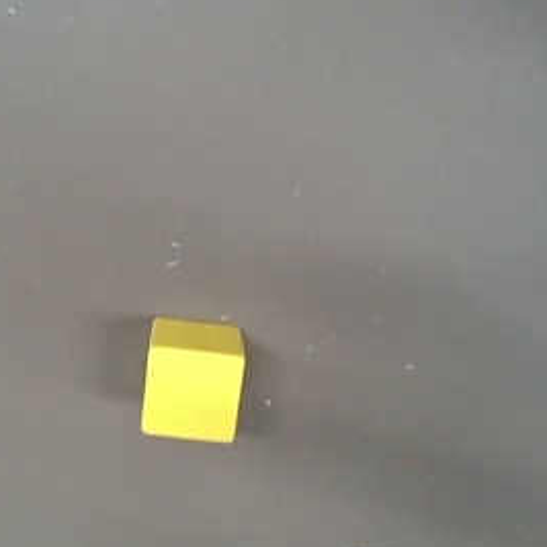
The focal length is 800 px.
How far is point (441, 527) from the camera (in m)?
0.478
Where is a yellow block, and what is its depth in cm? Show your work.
Location: (197, 359)
Endpoints: (187, 439), (200, 321)
Span in pixels = √((200 − 187)² + (439 − 321)²) = 119 px
Real span ≈ 6.4 cm
Depth = focal length × real span ÷ span in pixels = 800 × 6.4 ÷ 119 = 43.0 cm
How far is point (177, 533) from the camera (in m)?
0.487
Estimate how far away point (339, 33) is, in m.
0.404
